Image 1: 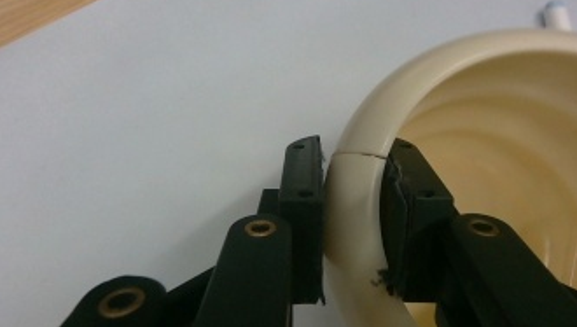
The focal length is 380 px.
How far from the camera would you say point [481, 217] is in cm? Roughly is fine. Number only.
7
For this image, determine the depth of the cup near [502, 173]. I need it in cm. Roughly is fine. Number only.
15
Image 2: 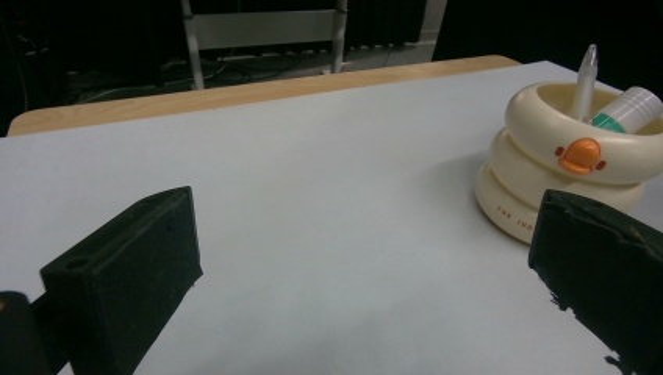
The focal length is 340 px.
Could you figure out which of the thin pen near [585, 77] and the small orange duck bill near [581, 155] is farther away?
thin pen
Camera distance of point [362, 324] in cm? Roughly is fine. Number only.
20
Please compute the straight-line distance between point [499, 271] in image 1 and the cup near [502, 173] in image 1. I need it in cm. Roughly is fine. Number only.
11
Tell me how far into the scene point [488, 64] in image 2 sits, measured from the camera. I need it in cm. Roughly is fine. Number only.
63
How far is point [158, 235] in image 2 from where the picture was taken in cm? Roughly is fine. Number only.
7
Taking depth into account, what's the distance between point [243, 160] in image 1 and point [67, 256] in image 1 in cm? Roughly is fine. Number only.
10
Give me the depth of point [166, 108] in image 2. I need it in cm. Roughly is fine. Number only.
40
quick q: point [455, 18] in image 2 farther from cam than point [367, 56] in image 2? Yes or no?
No
